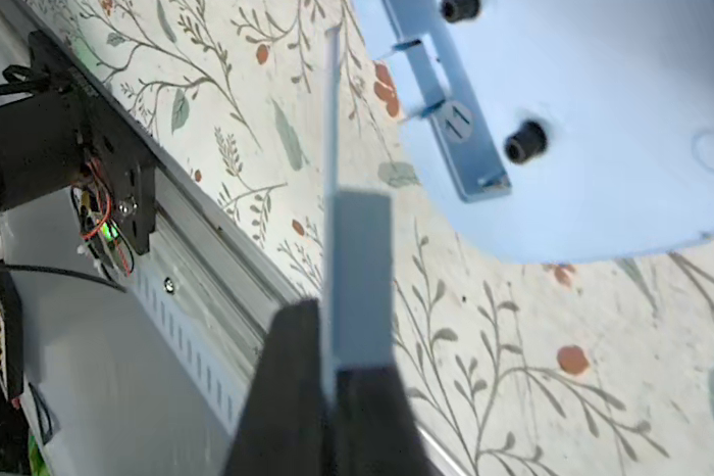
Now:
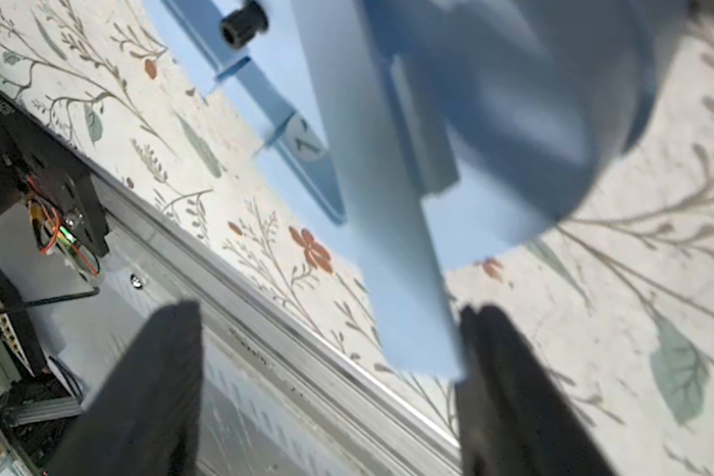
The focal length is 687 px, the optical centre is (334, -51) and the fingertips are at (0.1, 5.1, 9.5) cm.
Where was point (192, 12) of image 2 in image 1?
out of view
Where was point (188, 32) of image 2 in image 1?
[384, 3]
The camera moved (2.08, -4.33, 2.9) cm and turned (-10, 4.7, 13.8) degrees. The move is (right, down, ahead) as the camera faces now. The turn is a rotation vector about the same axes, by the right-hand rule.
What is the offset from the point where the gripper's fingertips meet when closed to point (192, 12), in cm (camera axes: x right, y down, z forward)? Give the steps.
Same point in image 1: out of view, so can't triangulate
Depth ≈ 14.8 cm
Right of the camera = (x - centre x) * depth / focal length = (192 - 334) * 14.8 / 687 = -3.1 cm
Down from the camera = (y - centre y) * depth / focal length = (12 - (-51)) * 14.8 / 687 = 1.4 cm
From the fingertips = (right, down, depth) - fingertips = (-3.1, 1.4, 14.8) - (0.1, 5.1, 9.5) = (-3.2, -3.7, 5.3) cm
Would closing now pinch that exact spot? no
